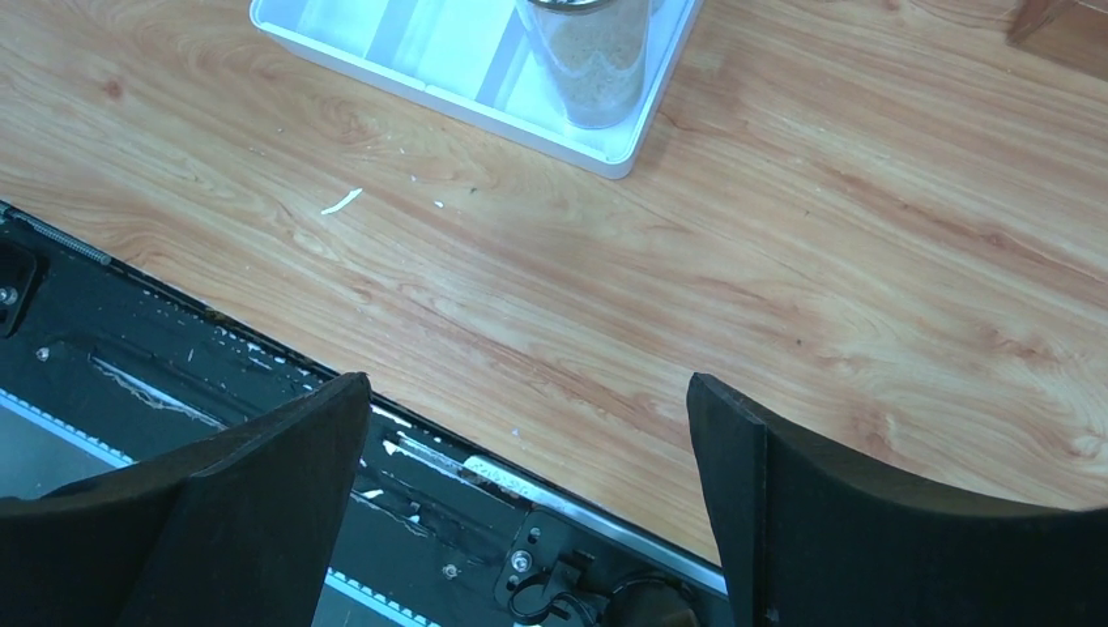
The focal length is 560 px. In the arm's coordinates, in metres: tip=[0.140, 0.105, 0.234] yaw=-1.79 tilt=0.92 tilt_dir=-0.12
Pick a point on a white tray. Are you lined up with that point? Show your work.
White tray: pixel (401, 45)
Spot straight below the gripper: (584, 355)
Gap right in the picture ≈ -0.126 m
Gap up in the picture ≈ 0.214 m
Picture right, in the arm's axes = (cos(yaw), sin(yaw)) = (cos(-1.79), sin(-1.79)) = (-0.217, -0.976)
Picture up, in the arm's axes = (-sin(yaw), cos(yaw)) = (0.976, -0.217)
Move = gap right × picture right + gap up × picture up = -0.126 × (-0.217, -0.976) + 0.214 × (0.976, -0.217) = (0.236, 0.077) m
Goal = tip + move = (0.140, 0.105) + (0.236, 0.077) = (0.376, 0.182) m
Length of the move = √(0.236² + 0.077²) = 0.248 m
Lined up (within 0.02 m)? 0.248 ≥ 0.02, so no
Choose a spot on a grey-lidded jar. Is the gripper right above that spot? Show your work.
Grey-lidded jar: pixel (587, 33)
Spot straight below the gripper: (584, 355)
Gap right in the picture ≈ 0.010 m
Gap up in the picture ≈ 0.145 m
Picture right, in the arm's axes = (cos(yaw), sin(yaw)) = (cos(-1.79), sin(-1.79)) = (-0.217, -0.976)
Picture up, in the arm's axes = (-sin(yaw), cos(yaw)) = (0.976, -0.217)
Move = gap right × picture right + gap up × picture up = 0.010 × (-0.217, -0.976) + 0.145 × (0.976, -0.217) = (0.139, -0.041) m
Goal = tip + move = (0.140, 0.105) + (0.139, -0.041) = (0.279, 0.064) m
Length of the move = √(0.139² + (-0.041)²) = 0.145 m
Lined up (within 0.02 m)? 0.145 ≥ 0.02, so no
